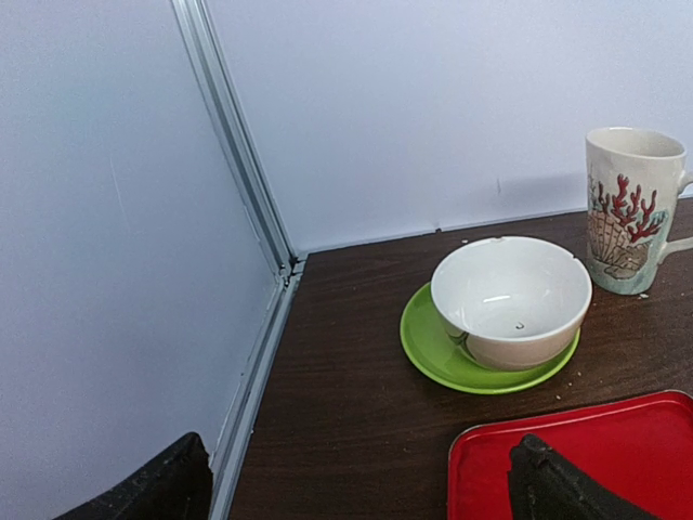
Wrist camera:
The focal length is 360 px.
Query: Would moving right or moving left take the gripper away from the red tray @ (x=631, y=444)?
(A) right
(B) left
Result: (B)
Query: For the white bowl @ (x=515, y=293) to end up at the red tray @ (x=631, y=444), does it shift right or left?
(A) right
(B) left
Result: (A)
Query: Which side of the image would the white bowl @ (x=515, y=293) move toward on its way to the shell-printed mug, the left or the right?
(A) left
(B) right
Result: (B)
